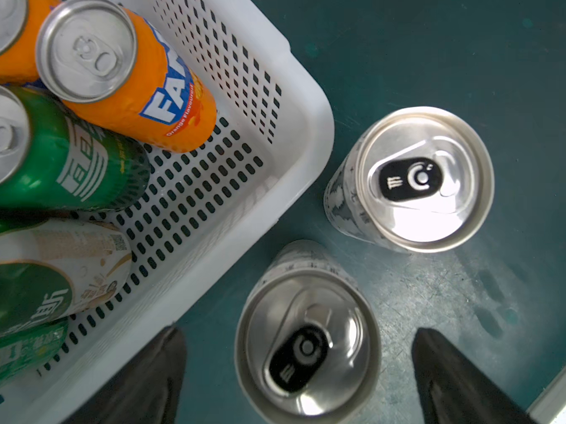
With image x growing to the right, if the target is the tall silver can @ column 308, row 349 and the gripper is at the orange Fanta can @ column 109, row 64, is the error (target x minus gripper x) positive or negative?
positive

Rotating the picture 90 degrees counterclockwise, which would sit farther left, the tall silver can @ column 308, row 349 or the orange Fanta can @ column 109, row 64?
the orange Fanta can

If the image centre were the origin and the x-axis pointed left, would the orange Fanta can @ column 109, row 64's x value be positive or negative?
positive

